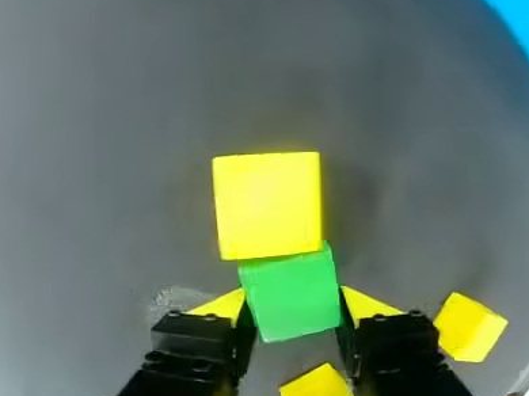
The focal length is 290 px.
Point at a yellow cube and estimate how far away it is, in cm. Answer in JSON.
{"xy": [267, 193], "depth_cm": 8.0}
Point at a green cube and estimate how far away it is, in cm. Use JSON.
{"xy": [292, 290], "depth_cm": 8.7}
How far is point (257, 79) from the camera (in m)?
0.100
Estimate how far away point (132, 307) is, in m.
0.099
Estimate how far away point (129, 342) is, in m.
0.100
